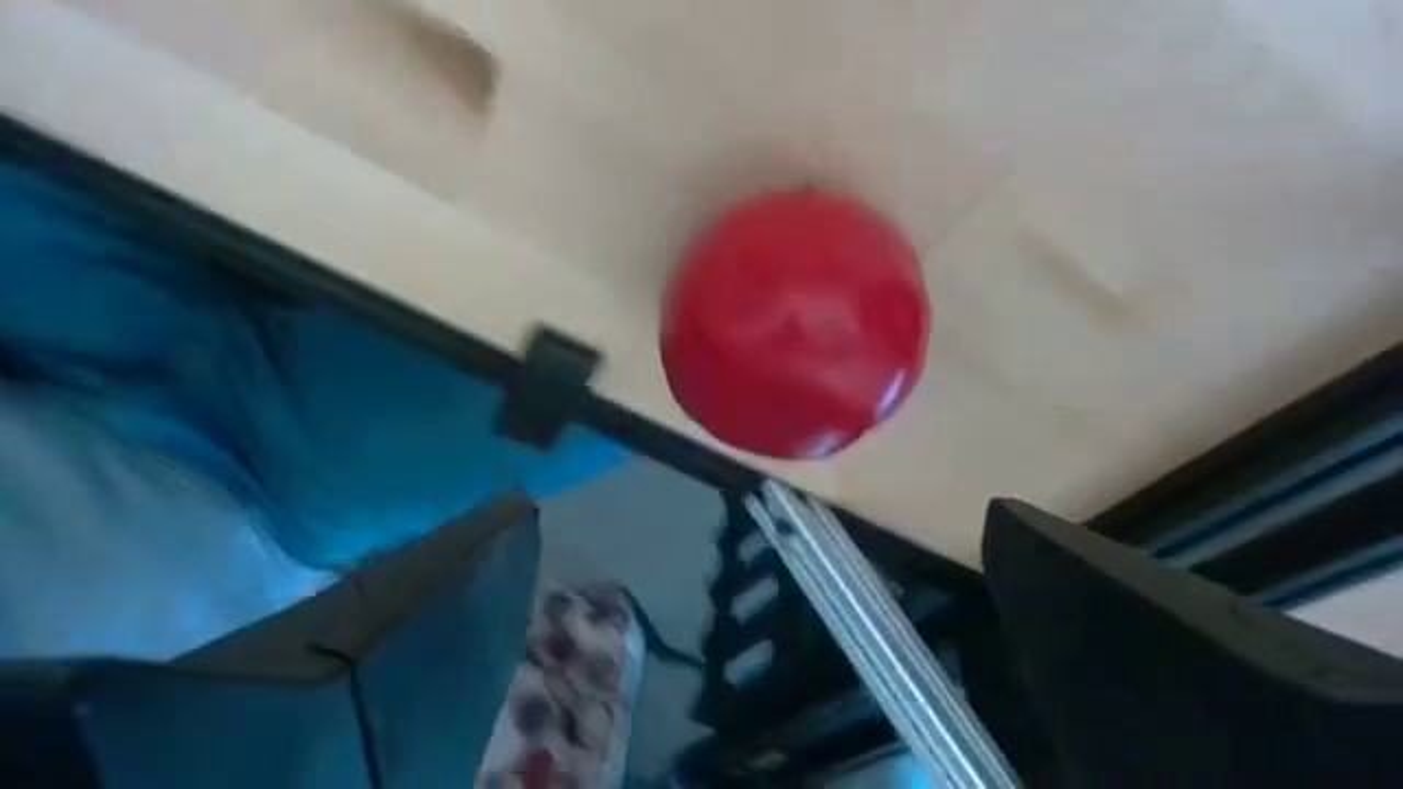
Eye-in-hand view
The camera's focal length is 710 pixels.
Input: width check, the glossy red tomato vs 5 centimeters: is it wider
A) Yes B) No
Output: A
